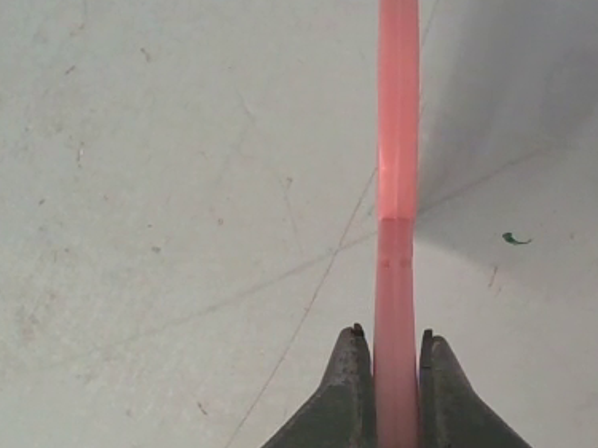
camera depth of pixel (x=142, y=437) ... 327 mm
pixel (x=362, y=418) depth (from camera) ... 97 mm
pixel (x=491, y=235) depth from viewpoint ... 291 mm
